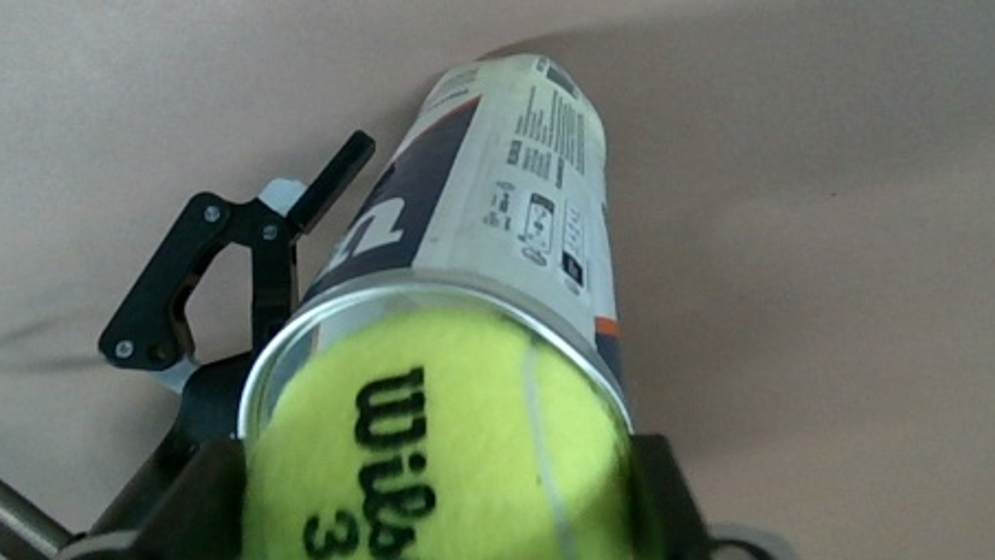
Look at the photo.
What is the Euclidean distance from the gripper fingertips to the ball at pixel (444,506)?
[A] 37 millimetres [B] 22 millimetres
[A] 37 millimetres
